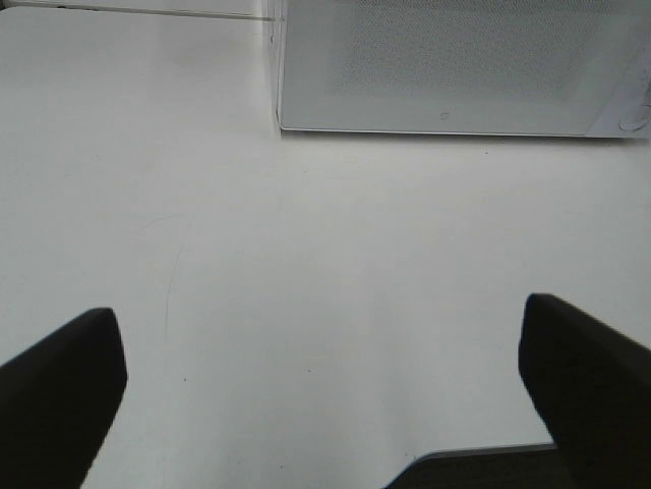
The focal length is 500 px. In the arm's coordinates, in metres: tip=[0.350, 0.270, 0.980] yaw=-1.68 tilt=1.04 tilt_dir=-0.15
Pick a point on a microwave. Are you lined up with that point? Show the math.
Microwave: pixel (421, 66)
Where the gripper would land, going straight down: below the picture
Error right in the picture ≈ 0.107 m
Error up in the picture ≈ 0.351 m
Picture right, in the arm's axes = (cos(yaw), sin(yaw)) = (cos(-1.68), sin(-1.68)) = (-0.109, -0.994)
Picture up, in the arm's axes = (-sin(yaw), cos(yaw)) = (0.994, -0.109)
Move = error right × picture right + error up × picture up = 0.107 × (-0.109, -0.994) + 0.351 × (0.994, -0.109) = (0.337, -0.145) m
Goal = tip + move = (0.350, 0.270) + (0.337, -0.145) = (0.687, 0.125) m
Distance to move = √(0.337² + (-0.145)²) = 0.367 m
Lined up (within 0.02 m)? 0.367 ≥ 0.02, so no
